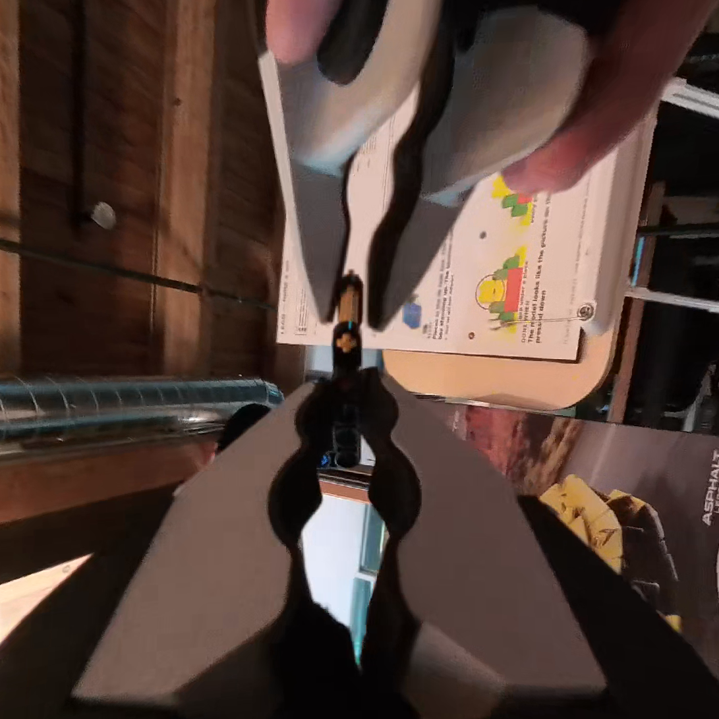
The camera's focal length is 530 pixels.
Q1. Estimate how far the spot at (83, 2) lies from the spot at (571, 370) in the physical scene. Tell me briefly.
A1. That's roughly 3.48 metres.

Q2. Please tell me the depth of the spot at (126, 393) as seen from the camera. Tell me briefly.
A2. 2.31 metres.

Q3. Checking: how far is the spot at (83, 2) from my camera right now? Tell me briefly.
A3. 3.00 metres.

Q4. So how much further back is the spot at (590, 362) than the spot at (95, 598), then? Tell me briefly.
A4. The spot at (590, 362) is farther by 0.34 metres.

